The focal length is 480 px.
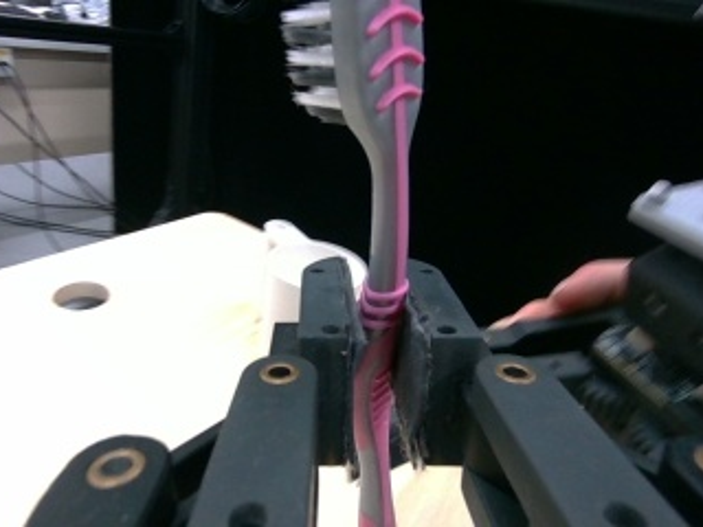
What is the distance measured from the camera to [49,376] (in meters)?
0.335

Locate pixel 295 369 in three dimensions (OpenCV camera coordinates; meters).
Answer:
(-0.009, 0.016, 0.072)

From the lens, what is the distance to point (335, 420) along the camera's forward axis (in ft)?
0.263

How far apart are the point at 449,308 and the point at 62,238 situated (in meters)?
1.940

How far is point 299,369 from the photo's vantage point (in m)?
0.072

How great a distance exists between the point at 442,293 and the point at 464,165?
0.930 meters

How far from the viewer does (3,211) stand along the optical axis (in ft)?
5.754

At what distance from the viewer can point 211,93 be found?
1.260 meters

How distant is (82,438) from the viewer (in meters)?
0.296

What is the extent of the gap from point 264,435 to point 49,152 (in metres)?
1.750

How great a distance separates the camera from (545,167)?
2.980ft

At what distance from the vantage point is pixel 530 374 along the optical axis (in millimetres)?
72

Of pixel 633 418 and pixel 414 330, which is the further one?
pixel 633 418

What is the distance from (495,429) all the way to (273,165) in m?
1.225

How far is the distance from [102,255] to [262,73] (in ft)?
2.694

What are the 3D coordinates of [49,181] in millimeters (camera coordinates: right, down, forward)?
(-1311, -358, 1998)

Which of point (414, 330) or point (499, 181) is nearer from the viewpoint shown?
point (414, 330)

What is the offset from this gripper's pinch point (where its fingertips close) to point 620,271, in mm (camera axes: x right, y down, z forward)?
(102, -4, 78)

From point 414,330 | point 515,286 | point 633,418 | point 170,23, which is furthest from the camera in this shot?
point 170,23

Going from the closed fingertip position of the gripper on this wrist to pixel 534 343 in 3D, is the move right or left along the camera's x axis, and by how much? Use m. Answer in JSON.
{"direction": "right", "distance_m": 0.065}

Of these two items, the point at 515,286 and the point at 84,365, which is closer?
the point at 84,365

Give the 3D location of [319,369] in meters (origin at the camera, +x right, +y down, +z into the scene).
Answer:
(-0.005, 0.018, 0.079)

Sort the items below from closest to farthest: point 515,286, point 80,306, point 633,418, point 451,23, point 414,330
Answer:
point 414,330, point 633,418, point 80,306, point 451,23, point 515,286

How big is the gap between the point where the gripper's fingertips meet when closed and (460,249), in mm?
949

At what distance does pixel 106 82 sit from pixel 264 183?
765mm

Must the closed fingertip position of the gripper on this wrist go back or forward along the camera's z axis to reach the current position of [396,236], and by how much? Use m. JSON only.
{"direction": "back", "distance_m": 0.025}

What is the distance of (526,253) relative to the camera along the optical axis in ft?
3.179
